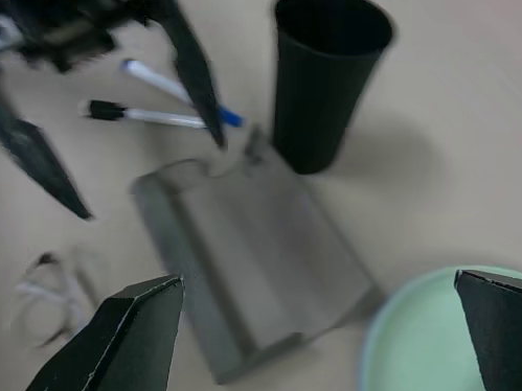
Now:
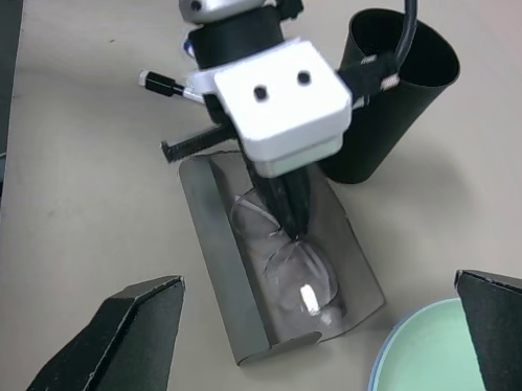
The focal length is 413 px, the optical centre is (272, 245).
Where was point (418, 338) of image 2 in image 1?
[406, 320]
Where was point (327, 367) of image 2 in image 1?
[315, 367]
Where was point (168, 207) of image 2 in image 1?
[127, 231]
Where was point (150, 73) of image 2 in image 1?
[92, 102]
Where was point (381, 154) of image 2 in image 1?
[336, 136]
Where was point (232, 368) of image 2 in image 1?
[213, 386]
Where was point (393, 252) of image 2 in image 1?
[369, 235]
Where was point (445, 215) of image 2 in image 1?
[418, 188]
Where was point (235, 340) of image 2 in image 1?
[211, 356]
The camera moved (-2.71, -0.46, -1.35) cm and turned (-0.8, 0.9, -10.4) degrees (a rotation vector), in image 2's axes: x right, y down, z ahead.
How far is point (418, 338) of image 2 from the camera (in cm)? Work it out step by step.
Same point in image 1: (406, 320)
Lens distortion: small
Corrected for the turn = (406, 320) rotated by (0.8, -0.9, 10.4) degrees = (383, 336)
Parallax in x = 383 - 418 = -35 px
Pixels from centre = 383 - 272 = 111 px
Depth = (focal length * move right - pixels from centre * move ahead) / parallax = (413 * (-2.71) - 111 * (-1.35)) / (-35) = (-1119.23 - (-149.85)) / (-35) = -969.38 / (-35) = 27.7 cm
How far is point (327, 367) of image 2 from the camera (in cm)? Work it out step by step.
Same point in image 1: (315, 367)
Lens distortion: small
Corrected for the turn = (315, 367) rotated by (0.8, -0.9, 10.4) degrees = (286, 366)
Parallax in x = 286 - 327 = -41 px
Pixels from centre = 286 - 272 = 14 px
Depth = (focal length * move right - pixels from centre * move ahead) / parallax = (413 * (-2.71) - 14 * (-1.35)) / (-41) = (-1119.23 - (-18.9)) / (-41) = -1100.33 / (-41) = 26.8 cm
